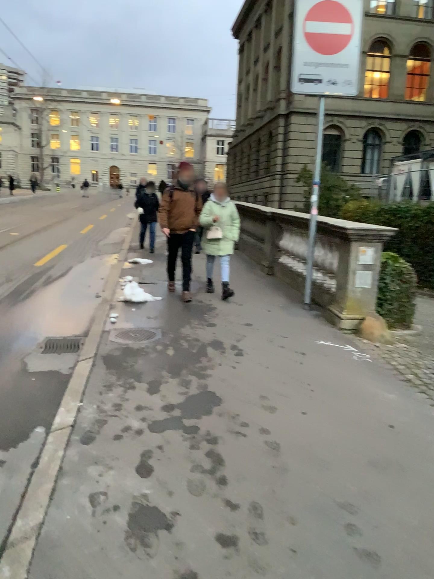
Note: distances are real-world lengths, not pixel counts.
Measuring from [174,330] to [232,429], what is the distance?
1.95 meters

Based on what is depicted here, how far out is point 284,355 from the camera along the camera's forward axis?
13.7 feet

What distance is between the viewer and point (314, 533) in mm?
2068

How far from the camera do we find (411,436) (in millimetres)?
2906

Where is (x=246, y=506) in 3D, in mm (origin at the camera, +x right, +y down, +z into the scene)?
(140, 1035, 2230)

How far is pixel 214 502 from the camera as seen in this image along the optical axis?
2.25m

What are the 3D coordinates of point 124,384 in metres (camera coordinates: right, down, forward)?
(-0.67, 0.74, 3.51)

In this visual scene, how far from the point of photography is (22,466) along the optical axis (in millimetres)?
2604

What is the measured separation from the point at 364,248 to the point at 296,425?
2.58 m

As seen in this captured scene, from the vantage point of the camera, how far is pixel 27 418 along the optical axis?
3150 millimetres

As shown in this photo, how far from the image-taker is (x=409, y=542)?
2020mm

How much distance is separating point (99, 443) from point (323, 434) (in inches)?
51.7

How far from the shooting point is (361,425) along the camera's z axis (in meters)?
3.01

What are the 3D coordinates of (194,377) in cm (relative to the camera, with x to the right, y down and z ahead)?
(-16, 72, 365)

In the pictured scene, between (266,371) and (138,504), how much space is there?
180cm

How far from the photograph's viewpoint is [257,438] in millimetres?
2811

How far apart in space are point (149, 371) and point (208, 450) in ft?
3.94
